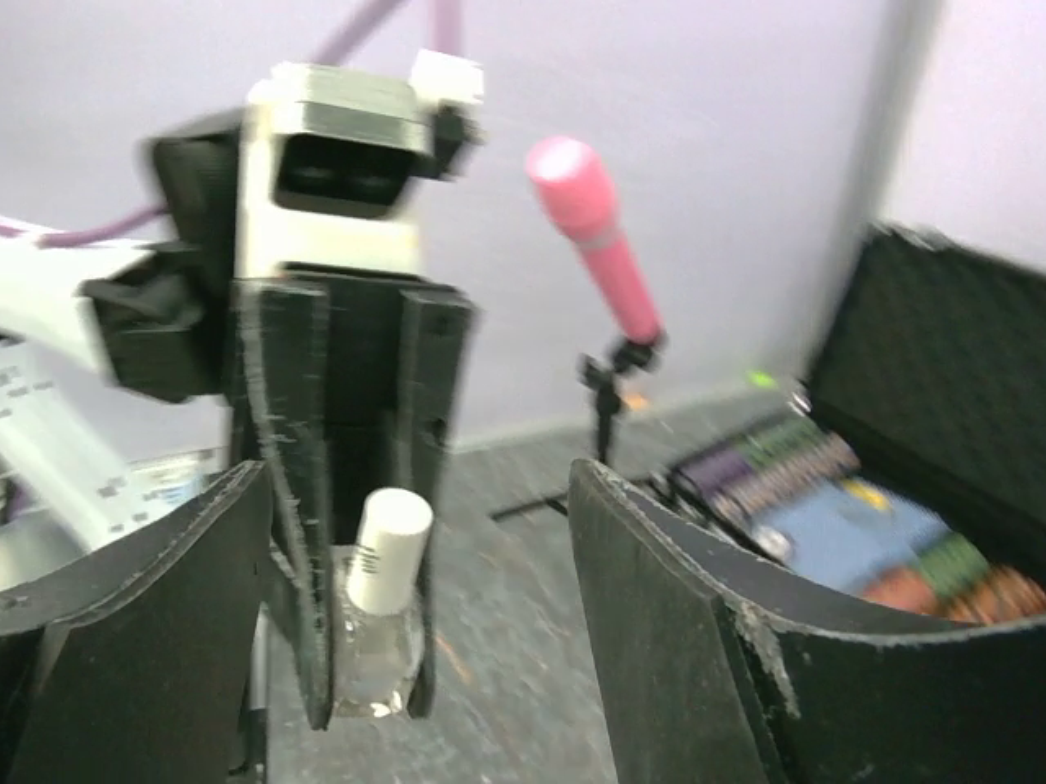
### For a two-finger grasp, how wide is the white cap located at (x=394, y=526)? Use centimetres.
1.6 centimetres.

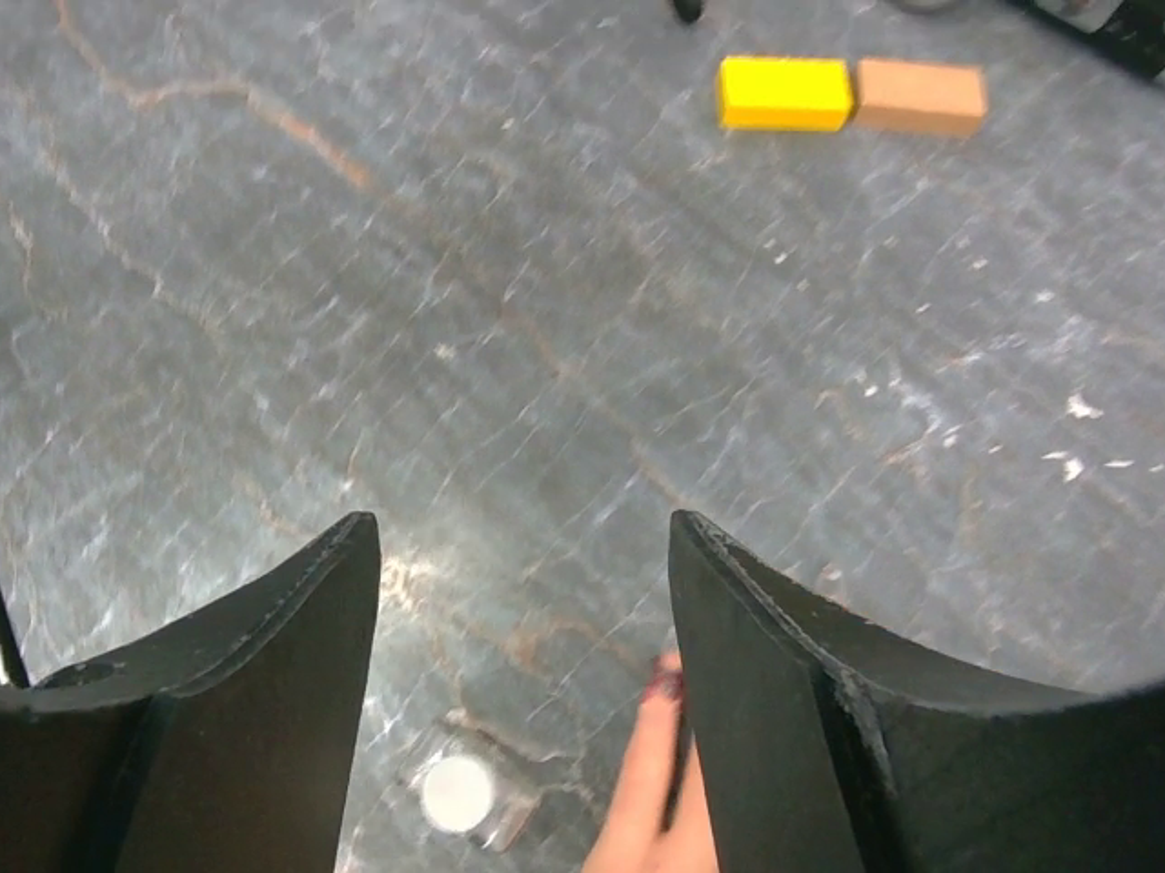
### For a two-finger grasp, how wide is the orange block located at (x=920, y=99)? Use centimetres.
2.8 centimetres.

